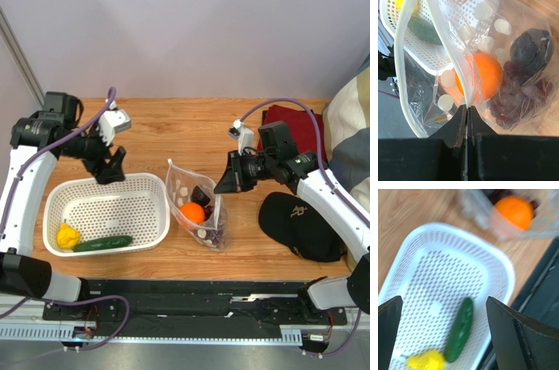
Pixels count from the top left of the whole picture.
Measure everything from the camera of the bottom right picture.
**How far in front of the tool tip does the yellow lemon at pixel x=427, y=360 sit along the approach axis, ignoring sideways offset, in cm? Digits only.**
1.7

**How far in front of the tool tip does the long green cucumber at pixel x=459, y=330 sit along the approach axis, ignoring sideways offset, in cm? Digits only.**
7.5

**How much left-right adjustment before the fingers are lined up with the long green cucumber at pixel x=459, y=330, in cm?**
right: 3.4

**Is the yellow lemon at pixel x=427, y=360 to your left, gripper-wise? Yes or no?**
Yes.

